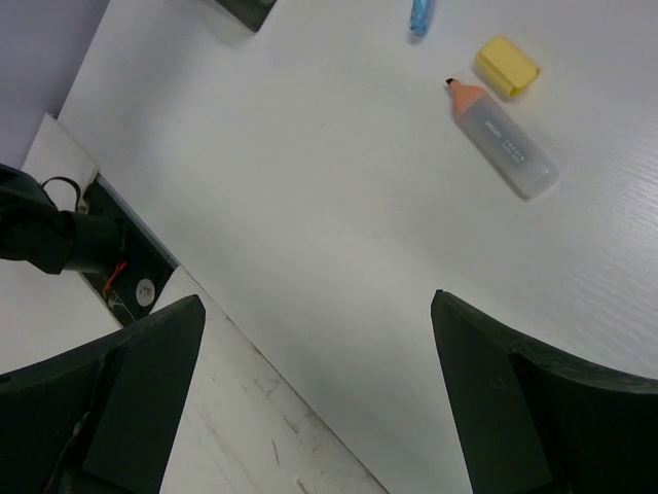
Q: What's the along-axis gap between the gripper tips and the yellow cap @ (506, 64)? Measure in cm.
A: approx. 17.5 centimeters
Q: Is the yellow cap @ (506, 64) on the gripper's right or left side?
A: right
